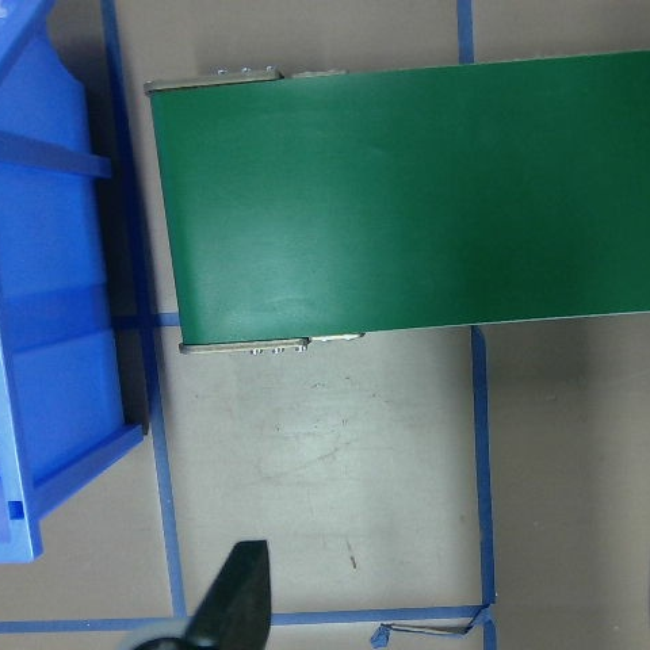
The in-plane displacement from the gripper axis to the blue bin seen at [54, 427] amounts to 23.1 cm left and 2.6 cm down.
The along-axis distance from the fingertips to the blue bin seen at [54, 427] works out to 21.1 cm.
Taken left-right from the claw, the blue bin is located 23.1 cm left.
